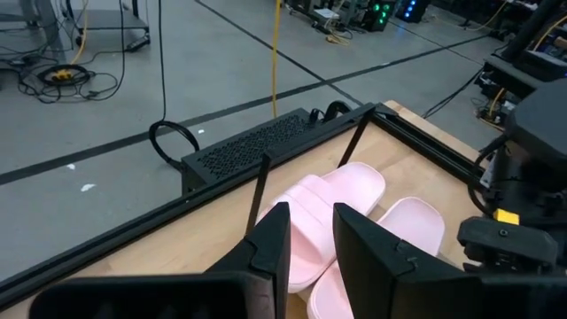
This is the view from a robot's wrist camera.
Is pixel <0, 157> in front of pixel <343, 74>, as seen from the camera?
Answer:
Yep.
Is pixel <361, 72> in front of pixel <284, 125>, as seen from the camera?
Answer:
Nope.
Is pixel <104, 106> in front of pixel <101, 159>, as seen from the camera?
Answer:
Nope.
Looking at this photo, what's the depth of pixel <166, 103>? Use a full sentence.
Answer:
Seen from the camera, pixel <166, 103> lies at a depth of 2.05m.
